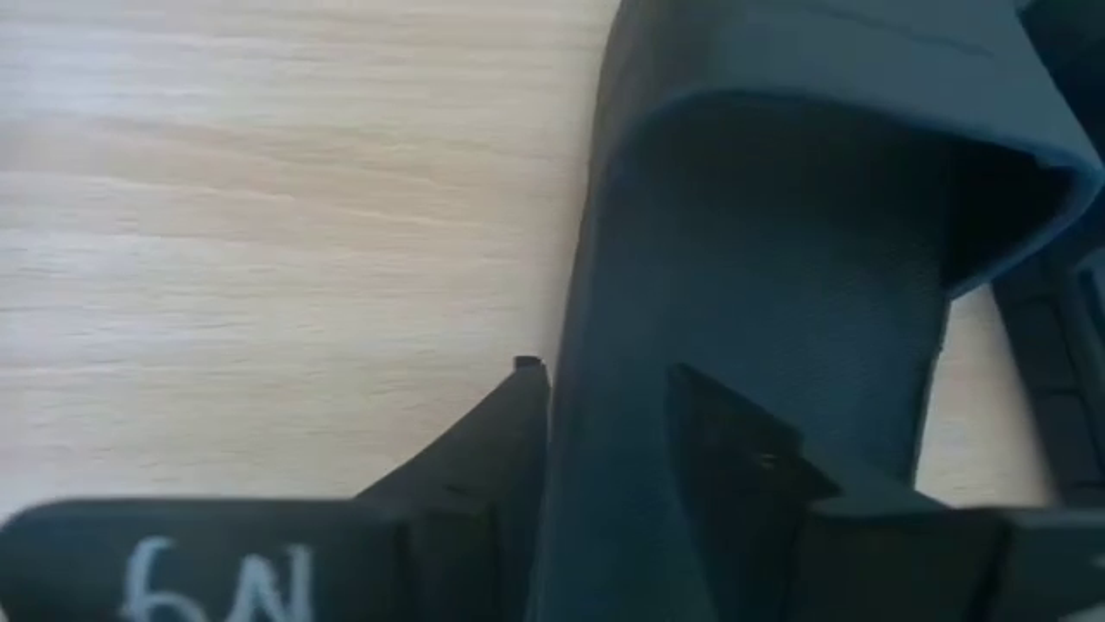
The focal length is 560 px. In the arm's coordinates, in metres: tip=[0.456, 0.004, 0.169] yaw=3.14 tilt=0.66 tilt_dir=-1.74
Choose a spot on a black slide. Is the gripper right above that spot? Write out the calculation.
Black slide: at (1048, 294)
Spot straight below the gripper: (580, 416)
Error right in the image ≈ 0.118 m
Error up in the image ≈ 0.030 m
Image right, in the arm's axes = (cos(yaw), sin(yaw)) = (cos(3.14), sin(3.14)) = (-1.000, 0.002)
Image up, in the arm's axes = (-sin(yaw), cos(yaw)) = (-0.002, -1.000)
Move = error right × image right + error up × image up = 0.118 × (-1.000, 0.002) + 0.030 × (-0.002, -1.000) = (-0.118, -0.030) m
Target = tip + move = (0.456, 0.004) + (-0.118, -0.030) = (0.338, -0.026) m
Distance to move = √((-0.118)² + (-0.030)²) = 0.122 m
Lined up (within 0.02 m)? 0.122 ≥ 0.02, so no
